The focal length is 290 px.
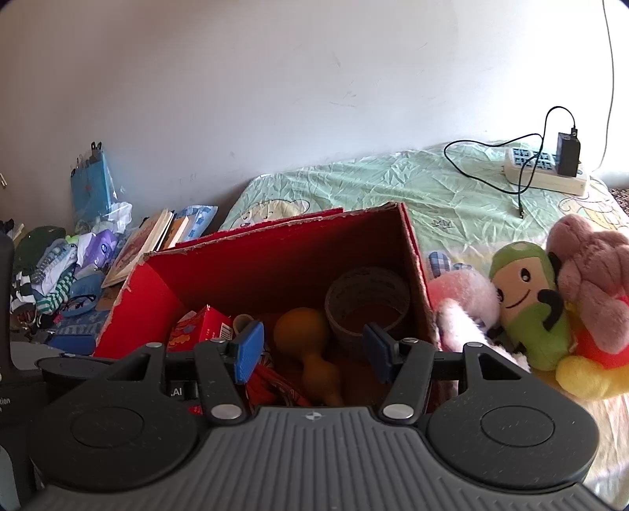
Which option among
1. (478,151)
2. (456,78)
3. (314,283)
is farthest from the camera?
(478,151)

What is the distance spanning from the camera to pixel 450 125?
51.8 cm

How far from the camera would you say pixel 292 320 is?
0.275 meters

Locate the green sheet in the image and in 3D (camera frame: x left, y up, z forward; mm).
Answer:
(393,185), at (-139, 121, 496)

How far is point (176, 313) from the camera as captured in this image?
0.343 m

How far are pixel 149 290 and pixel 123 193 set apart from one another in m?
0.634

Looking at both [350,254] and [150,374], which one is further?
[350,254]

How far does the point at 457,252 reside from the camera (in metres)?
0.344

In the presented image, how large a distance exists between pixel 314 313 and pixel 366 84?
0.456 m

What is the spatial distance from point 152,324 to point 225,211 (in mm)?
504

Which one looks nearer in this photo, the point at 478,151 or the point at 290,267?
the point at 290,267

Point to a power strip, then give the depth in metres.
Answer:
(547, 169), 0.358 metres

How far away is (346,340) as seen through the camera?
0.249 meters

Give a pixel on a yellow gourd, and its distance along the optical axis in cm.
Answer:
[303, 334], 26.6 cm

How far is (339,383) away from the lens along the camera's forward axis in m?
0.237

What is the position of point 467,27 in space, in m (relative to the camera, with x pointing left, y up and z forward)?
(-0.286, 0.425, 0.368)

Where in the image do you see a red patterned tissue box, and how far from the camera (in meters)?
(201,328), 0.265 meters

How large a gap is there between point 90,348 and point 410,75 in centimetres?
63.2

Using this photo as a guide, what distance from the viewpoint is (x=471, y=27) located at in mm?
365

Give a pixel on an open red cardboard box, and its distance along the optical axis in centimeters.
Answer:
(275, 260), 29.2 centimeters

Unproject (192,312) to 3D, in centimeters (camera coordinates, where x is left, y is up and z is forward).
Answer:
(14.5, -6.9, 32.1)

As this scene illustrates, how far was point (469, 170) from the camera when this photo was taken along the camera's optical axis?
1.527ft
